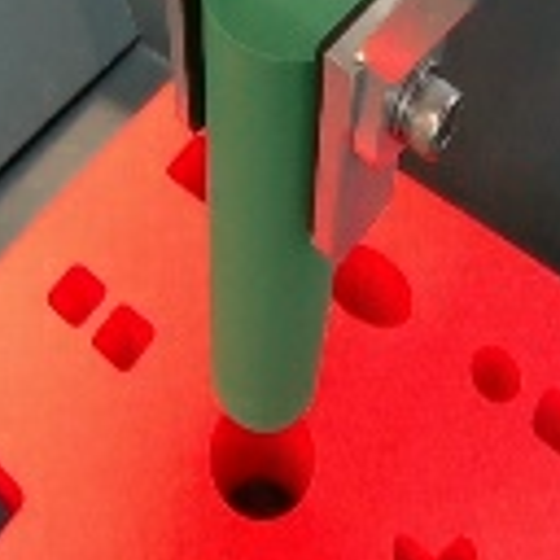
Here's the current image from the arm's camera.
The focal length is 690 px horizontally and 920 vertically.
### I want to know how far the spot at (x=549, y=229) is from the camera. In inches, please.
12.2 inches

### How distant is the spot at (x=382, y=474) from the spot at (x=465, y=247)? In inches, please.
3.3 inches

### Of the spot at (x=382, y=474) and the spot at (x=465, y=247), which sits deeper in the scene?
the spot at (x=465, y=247)

### Tell me the distance from the camera to the spot at (x=15, y=199). In inches, please.
13.2 inches

### Measure the straight-line distance from the spot at (x=544, y=72) to the spot at (x=98, y=540). In inches, please.
8.7 inches

